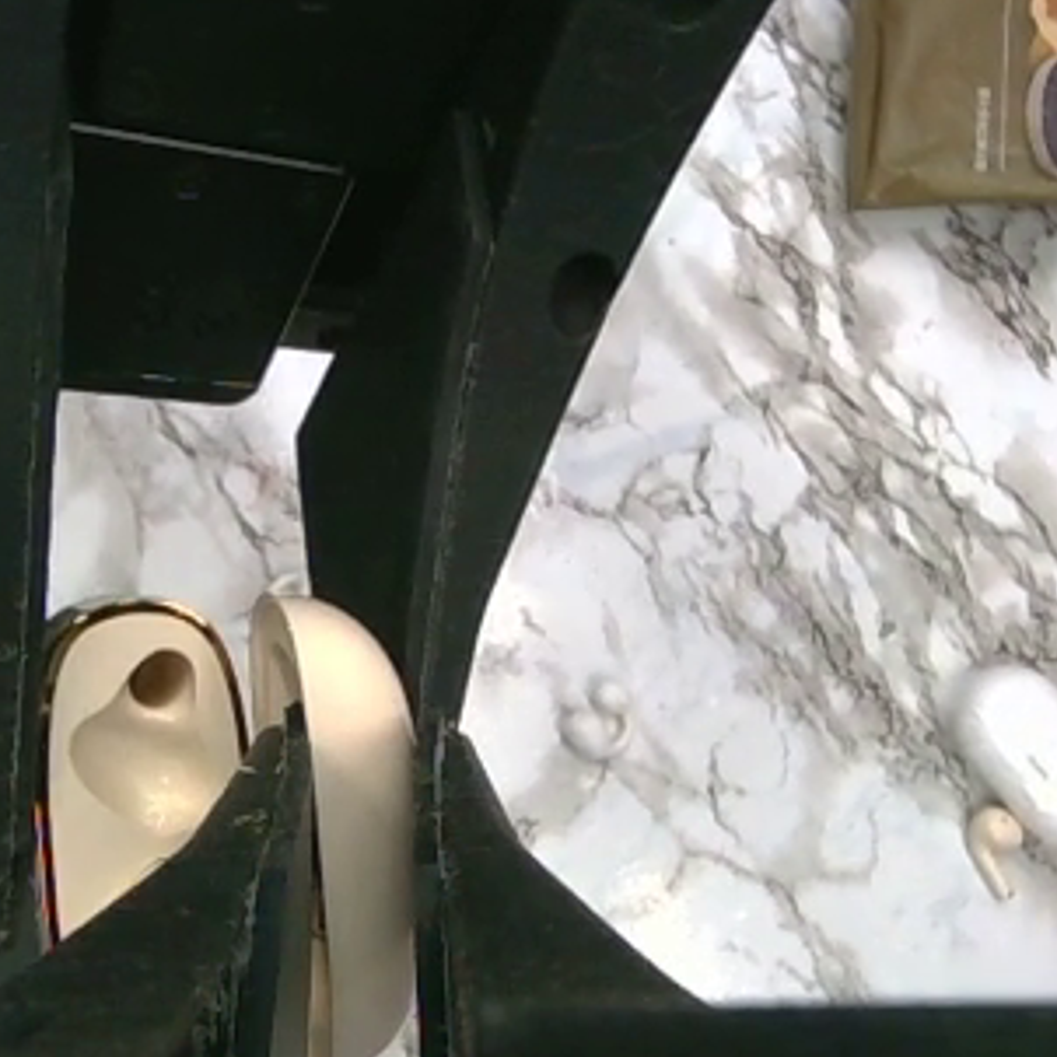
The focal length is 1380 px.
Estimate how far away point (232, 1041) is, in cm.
8.0
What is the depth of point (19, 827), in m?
0.145
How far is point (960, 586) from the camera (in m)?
0.502
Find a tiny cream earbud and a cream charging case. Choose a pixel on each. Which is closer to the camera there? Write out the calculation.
Tiny cream earbud: at (992, 834), depth: about 47.7 cm
Cream charging case: at (316, 659), depth: about 14.4 cm
Depths: 14.4 < 47.7
Closer to the camera: cream charging case
